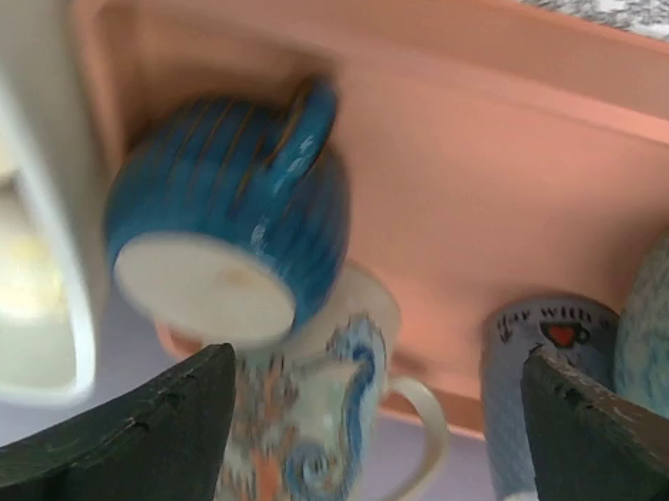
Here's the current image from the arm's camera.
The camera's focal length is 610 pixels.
Does the patterned mug at pixel 298,463 have to be shifted right or left in the frame to come in line with the gripper?
[1] left
[2] right
2
On which side of the gripper does the small blue heart mug at pixel 554,335 appear in the picture, right or left?
[1] right
[2] left
1
Would the gripper fingertips be able to reach the dark blue mug at pixel 234,221 by moving at most 4 centimeters in a straight line?
[1] Yes
[2] No
2
Will moving the gripper forward by 3 centimeters overshoot the small blue heart mug at pixel 554,335 at the fingertips?
[1] Yes
[2] No
2
Image question: is the dark blue mug at pixel 234,221 up or down from the small blue heart mug at pixel 554,335?
[1] up
[2] down
1
